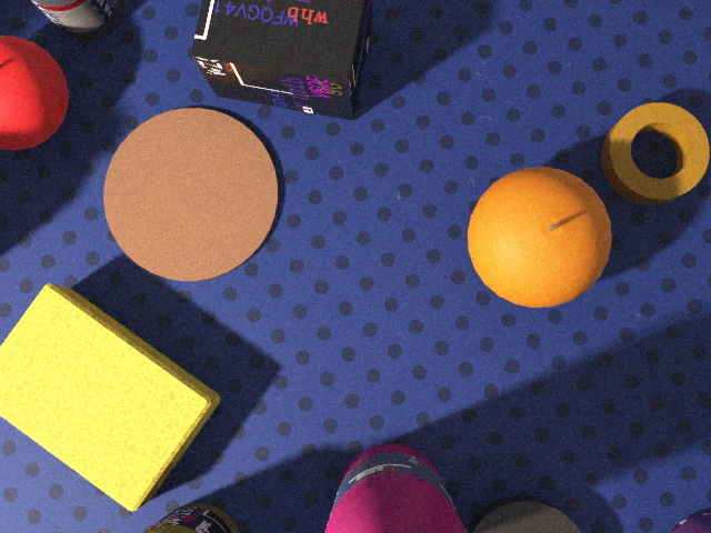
Q1. How far is the surface at (70, 109) from where the picture was taken? In m, please. Digits only.
A1. 0.52

Q2. Does the coaster at pixel (190, 194) sit beyond the 0.89 m mark from the camera?
A2. No

Q3. distance camera the sponge at pixel (100, 395)
In m, please. Digits only.
A3. 0.47

Q4. I want to know how far the surface at (124, 185) is from the camera. In m, please. Digits only.
A4. 0.51

